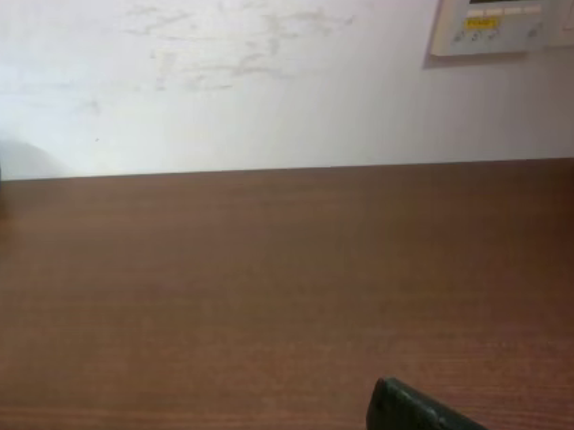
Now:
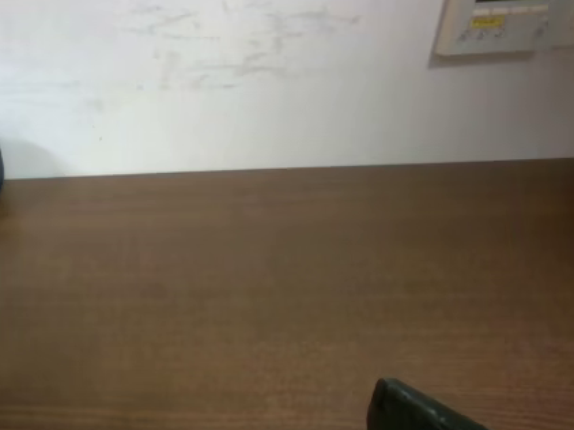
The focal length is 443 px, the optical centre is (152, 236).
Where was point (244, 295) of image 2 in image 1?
[240, 296]
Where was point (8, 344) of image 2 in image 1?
[5, 345]
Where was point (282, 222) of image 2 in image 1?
[278, 222]
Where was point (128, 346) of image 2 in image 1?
[125, 346]
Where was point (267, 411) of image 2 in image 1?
[263, 411]
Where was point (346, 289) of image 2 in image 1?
[342, 289]
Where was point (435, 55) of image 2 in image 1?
[431, 55]
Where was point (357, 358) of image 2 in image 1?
[353, 358]
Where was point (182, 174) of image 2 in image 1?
[179, 175]
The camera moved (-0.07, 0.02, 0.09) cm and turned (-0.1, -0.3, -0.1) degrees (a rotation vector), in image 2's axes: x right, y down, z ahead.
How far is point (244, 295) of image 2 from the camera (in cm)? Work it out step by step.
In image 1: (240, 296)
Lens distortion: small
With the camera's turn undone = (240, 296) rotated by (0.1, 0.3, 0.1) degrees = (242, 295)
Shift in x = 242 − 244 = -2 px, too small to triangulate
Depth ≈ 38.1 cm
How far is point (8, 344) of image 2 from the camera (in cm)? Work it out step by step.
In image 1: (5, 345)
Lens distortion: small
With the camera's turn undone = (5, 345) rotated by (0.1, 0.3, 0.1) degrees = (7, 344)
Shift in x = 7 − 8 = -1 px, too small to triangulate
Depth ≈ 34.4 cm
